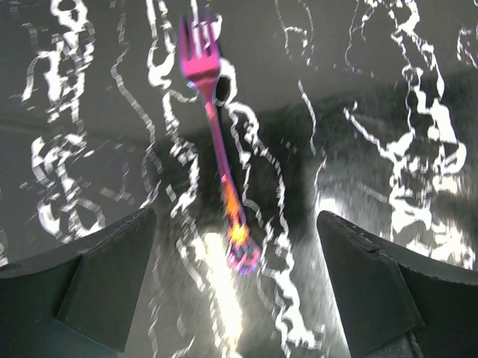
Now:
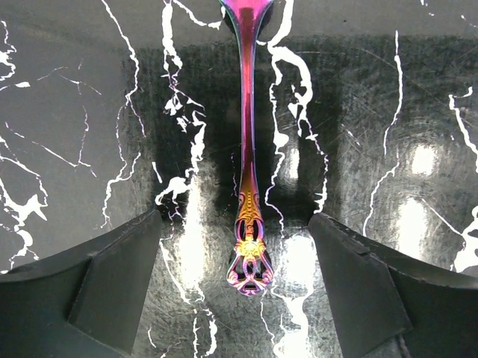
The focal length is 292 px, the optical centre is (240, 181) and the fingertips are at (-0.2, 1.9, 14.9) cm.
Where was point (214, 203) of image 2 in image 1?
[211, 208]
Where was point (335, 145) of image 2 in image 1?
[281, 153]
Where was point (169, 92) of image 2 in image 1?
[172, 141]
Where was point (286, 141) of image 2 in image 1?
[248, 158]
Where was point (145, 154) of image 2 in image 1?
[162, 182]
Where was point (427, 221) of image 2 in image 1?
[360, 195]
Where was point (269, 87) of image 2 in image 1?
[230, 128]
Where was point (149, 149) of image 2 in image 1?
[164, 179]
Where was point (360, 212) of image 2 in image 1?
[310, 196]
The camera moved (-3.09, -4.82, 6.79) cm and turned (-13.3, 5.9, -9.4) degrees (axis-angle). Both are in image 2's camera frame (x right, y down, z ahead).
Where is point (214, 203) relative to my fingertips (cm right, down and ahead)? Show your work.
Match in image 1: (211, 208)
Lens distortion: small
Corrected for the turn = (211, 208) rotated by (13.3, -5.9, 9.4) degrees = (181, 132)
Shift in y = 132 - 203 = -71 px
Pixels from centre = 132 - 181 = -49 px
Depth = (focal length * move down - pixels from centre * move ahead) / shift = (292 * (-4.82) - (-49) * 6.79) / (-71) = (-1407.44 - (-332.71)) / (-71) = -1074.73 / (-71) = 15.1 cm
Right of the camera = (x - centre x) * depth / focal length = (214 - 240) * 15.1 / 292 = -1.3 cm
Down from the camera = (y - centre y) * depth / focal length = (203 - 181) * 15.1 / 292 = 1.1 cm
From the fingertips = (right, down, depth) - fingertips = (-1.3, 1.1, 15.1) - (-0.2, 1.9, 14.9) = (-1.1, -0.8, 0.2) cm
Would closing now pinch that exact spot? maybe
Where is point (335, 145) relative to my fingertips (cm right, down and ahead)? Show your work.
Match in image 1: (281, 153)
Lens distortion: small
Corrected for the turn = (281, 153) rotated by (13.3, -5.9, 9.4) degrees = (262, 88)
Shift in x = 262 - 335 = -73 px
Pixels from centre = 262 - 240 = 22 px
Depth = (focal length * move right - pixels from centre * move ahead) / shift = (292 * (-3.09) - 22 * 6.79) / (-73) = (-902.28 - 149.38) / (-73) = -1051.66 / (-73) = 14.4 cm
Right of the camera = (x - centre x) * depth / focal length = (335 - 240) * 14.4 / 292 = 4.7 cm
Down from the camera = (y - centre y) * depth / focal length = (145 - 181) * 14.4 / 292 = -1.8 cm
From the fingertips = (right, down, depth) - fingertips = (4.7, -1.8, 14.4) - (-0.2, 1.9, 14.9) = (4.9, -3.7, -0.5) cm
Would closing now pinch that exact spot? no
